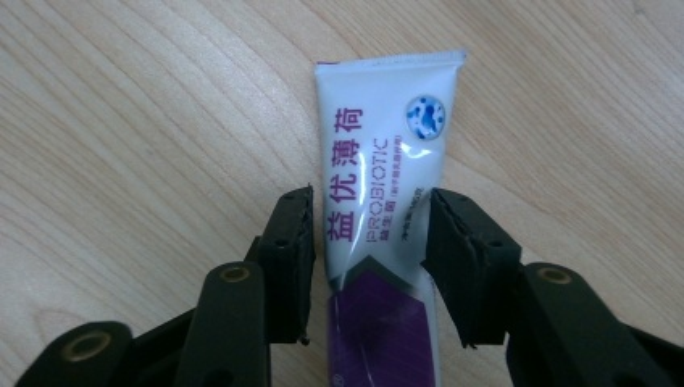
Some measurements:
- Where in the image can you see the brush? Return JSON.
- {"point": null}
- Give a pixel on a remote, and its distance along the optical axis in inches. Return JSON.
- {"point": null, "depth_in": null}
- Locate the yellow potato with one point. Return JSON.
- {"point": null}
